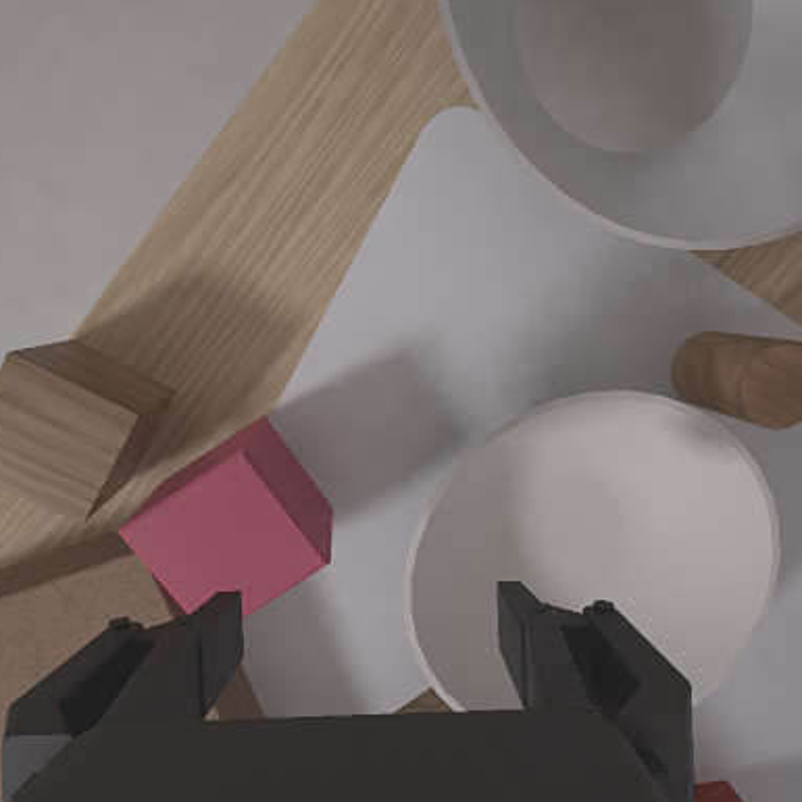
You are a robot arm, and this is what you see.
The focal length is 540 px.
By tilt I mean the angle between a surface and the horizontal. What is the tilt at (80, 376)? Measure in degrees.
Around 89 deg
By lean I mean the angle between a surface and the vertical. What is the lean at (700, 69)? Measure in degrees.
Around 90 deg
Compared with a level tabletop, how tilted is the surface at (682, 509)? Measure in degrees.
Around 44 deg
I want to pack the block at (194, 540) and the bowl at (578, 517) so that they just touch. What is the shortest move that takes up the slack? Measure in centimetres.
Around 2.7 centimetres
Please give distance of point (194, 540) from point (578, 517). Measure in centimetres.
Around 16.0 centimetres
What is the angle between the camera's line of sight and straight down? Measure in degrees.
Around 13 deg
